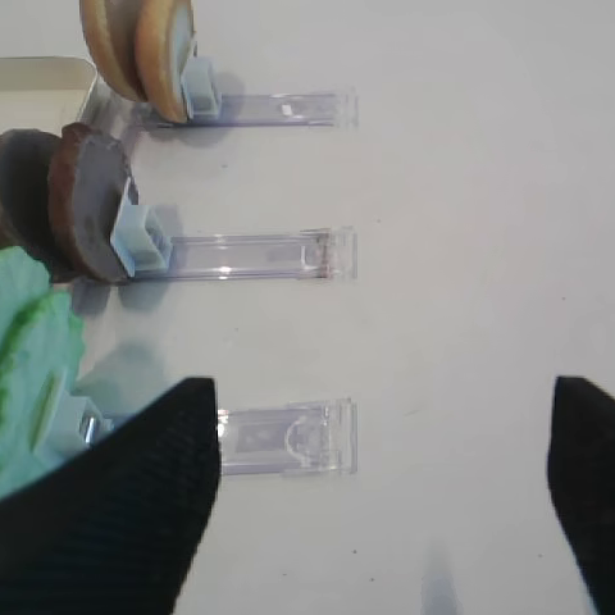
Which way is the lettuce near [17, 359], left or right of the gripper jaws? -> left
How much farther forward along the gripper's pointing direction is the lettuce near [17, 359] than the fingertips? A rough figure will do. Write numbers in words. -> nine centimetres
